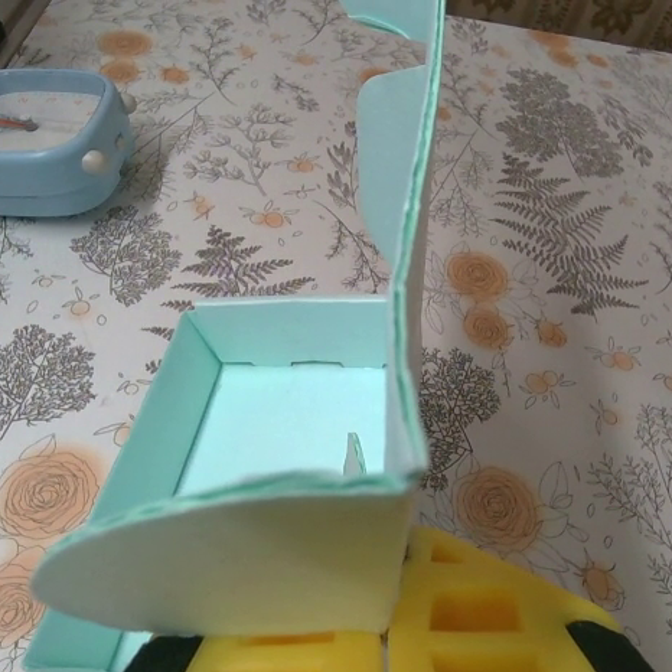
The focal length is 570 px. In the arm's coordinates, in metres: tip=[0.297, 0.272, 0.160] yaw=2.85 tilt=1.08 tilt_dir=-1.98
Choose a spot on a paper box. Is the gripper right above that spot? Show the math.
Paper box: at (283, 558)
Going straight down, the gripper lands at: (302, 670)
Error right in the image: about -0.018 m
Error up in the image: about -0.011 m (measured parallel to the ground, though from here the point appears above the landing spot)
Image right, in the arm's axes = (cos(yaw), sin(yaw)) = (cos(2.85), sin(2.85)) = (-0.958, 0.287)
Image up, in the arm's axes = (-sin(yaw), cos(yaw)) = (-0.287, -0.958)
Move = error right * image right + error up * image up = -0.018 * (-0.958, 0.287) + (-0.011) * (-0.287, -0.958) = (0.020, 0.005) m
New position = tip + move = (0.297, 0.272) + (0.020, 0.005) = (0.317, 0.277) m
Length of the move = sqrt(0.020^2 + 0.005^2) = 0.021 m
Lined up (within 0.02 m)? 0.021 >= 0.02, so no
